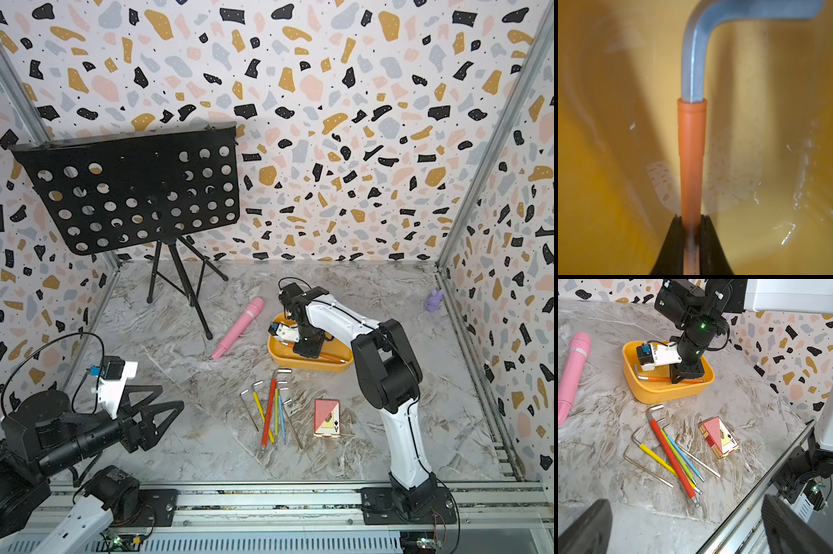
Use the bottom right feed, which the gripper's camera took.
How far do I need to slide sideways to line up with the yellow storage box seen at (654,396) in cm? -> 8.1cm to the left
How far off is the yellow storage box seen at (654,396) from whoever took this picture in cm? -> 45.0cm
